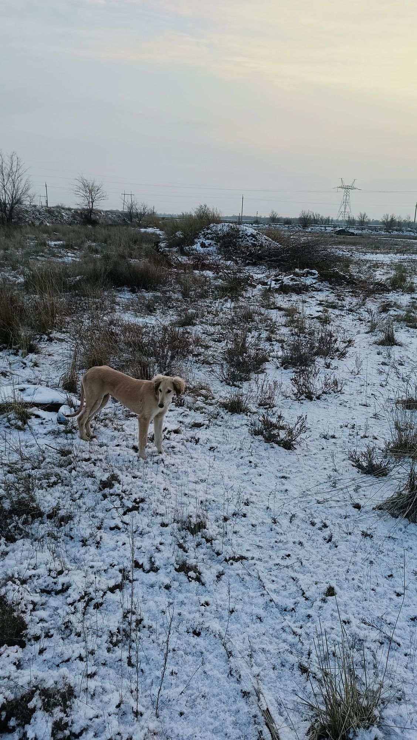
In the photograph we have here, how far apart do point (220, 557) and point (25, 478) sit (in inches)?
81.7

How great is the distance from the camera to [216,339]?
823 centimetres

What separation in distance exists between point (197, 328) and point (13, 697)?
24.6 ft

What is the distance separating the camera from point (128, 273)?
1158cm

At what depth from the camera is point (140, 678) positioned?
2.22 m

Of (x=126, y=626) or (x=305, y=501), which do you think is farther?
(x=305, y=501)

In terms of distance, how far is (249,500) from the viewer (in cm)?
379

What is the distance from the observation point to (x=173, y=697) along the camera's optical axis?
7.04 feet

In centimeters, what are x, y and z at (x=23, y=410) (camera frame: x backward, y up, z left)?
(-475, -54, 243)

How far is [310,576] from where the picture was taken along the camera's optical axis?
296 centimetres

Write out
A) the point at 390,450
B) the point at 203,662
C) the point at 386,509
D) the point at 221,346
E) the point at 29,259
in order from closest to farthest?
the point at 203,662, the point at 386,509, the point at 390,450, the point at 221,346, the point at 29,259

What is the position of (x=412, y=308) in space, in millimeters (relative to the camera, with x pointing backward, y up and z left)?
(-11125, 1882, -6260)

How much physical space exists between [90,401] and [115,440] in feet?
2.20

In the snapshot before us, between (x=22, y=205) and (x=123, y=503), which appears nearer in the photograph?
(x=123, y=503)

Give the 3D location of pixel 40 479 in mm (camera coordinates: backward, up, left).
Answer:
(-3805, -1153, 1771)

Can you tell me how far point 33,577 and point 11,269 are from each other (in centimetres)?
1177

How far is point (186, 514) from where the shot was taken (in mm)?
3531

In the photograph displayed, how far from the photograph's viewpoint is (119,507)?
358 centimetres

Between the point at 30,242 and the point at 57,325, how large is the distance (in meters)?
13.0

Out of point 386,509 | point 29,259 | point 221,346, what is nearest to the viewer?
point 386,509

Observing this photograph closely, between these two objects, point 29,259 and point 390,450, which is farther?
point 29,259

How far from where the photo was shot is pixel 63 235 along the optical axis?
875 inches

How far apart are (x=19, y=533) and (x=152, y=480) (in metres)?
1.35
